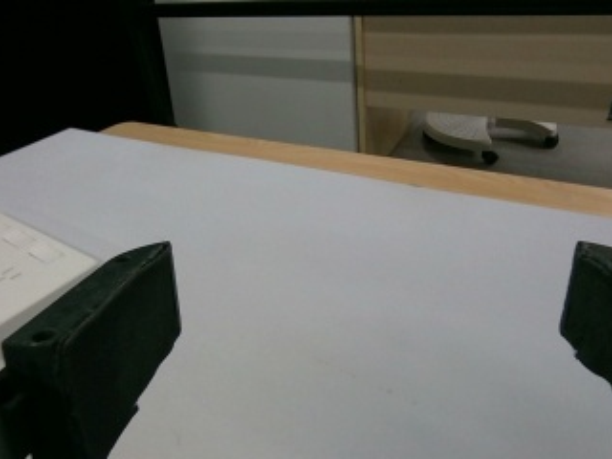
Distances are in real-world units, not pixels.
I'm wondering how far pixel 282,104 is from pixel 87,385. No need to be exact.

roughly 65 inches

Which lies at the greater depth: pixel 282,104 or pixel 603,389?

pixel 282,104

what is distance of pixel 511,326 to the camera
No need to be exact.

roughly 10 inches

